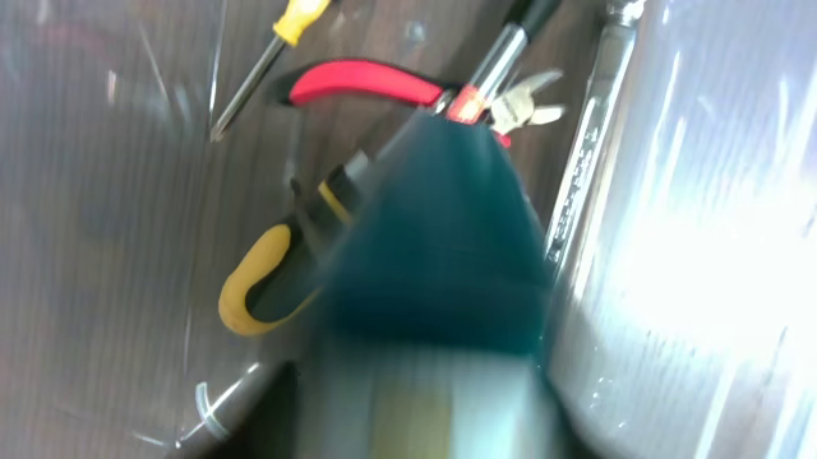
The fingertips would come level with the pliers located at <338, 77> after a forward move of 9.0 centimetres.
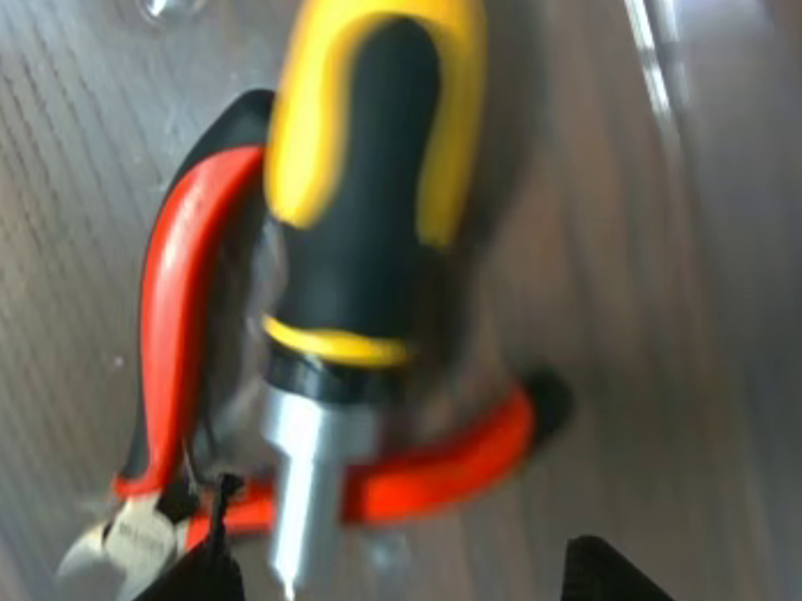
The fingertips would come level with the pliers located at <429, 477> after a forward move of 5.0 centimetres.
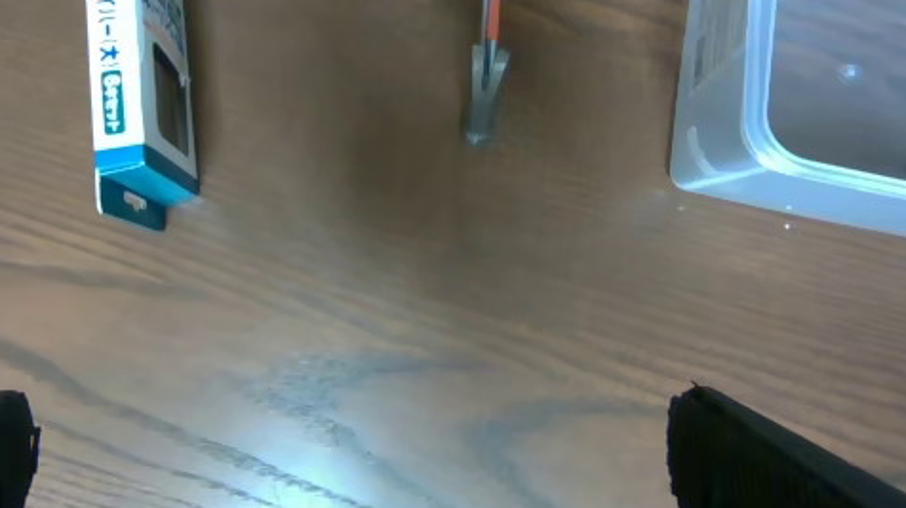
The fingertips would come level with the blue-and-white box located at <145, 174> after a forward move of 16.6 centimetres.
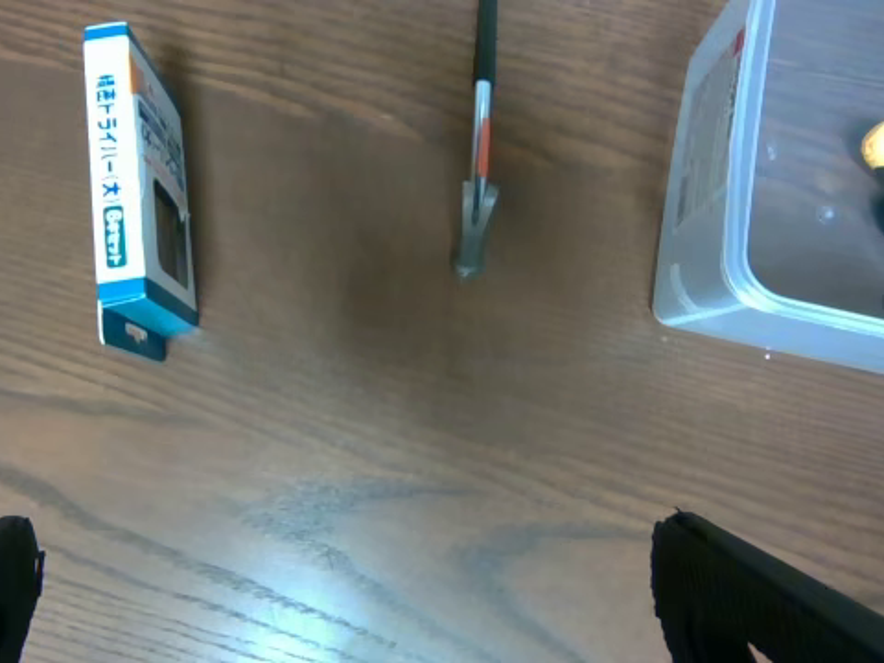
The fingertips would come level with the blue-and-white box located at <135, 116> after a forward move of 20.9 centimetres.
